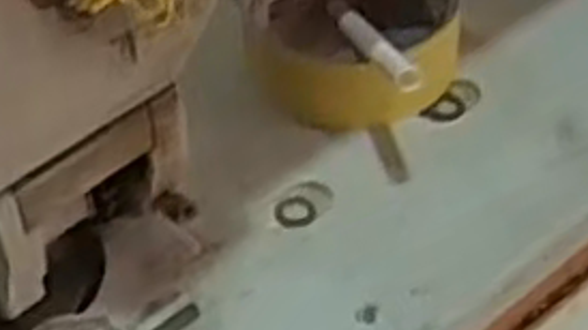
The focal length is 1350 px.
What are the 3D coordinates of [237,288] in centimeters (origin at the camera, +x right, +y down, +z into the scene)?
(-1.9, 4.0, 44.1)

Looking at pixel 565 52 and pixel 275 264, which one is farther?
pixel 565 52

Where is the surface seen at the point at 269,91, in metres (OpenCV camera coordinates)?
(-0.009, -0.028, 0.504)

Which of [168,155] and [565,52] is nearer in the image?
[168,155]

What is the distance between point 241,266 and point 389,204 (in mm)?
57

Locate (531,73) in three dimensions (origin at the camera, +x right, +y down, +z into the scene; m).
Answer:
(0.088, -0.034, 0.511)

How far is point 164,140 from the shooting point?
16.05 inches

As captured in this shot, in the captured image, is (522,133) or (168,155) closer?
(168,155)

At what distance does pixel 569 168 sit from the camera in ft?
1.559

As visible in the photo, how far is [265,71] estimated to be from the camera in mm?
509

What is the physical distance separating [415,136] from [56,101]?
0.174m

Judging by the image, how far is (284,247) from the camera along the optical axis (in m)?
0.453

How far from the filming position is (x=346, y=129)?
49.2 centimetres

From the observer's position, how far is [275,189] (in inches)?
18.63

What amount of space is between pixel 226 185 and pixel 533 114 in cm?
11.5

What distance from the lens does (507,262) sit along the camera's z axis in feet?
1.470

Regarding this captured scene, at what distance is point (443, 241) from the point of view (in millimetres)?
453

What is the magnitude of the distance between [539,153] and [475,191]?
0.029m

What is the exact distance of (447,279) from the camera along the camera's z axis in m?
0.439

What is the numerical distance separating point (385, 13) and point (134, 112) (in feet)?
0.561

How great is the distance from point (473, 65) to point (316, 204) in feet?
0.312
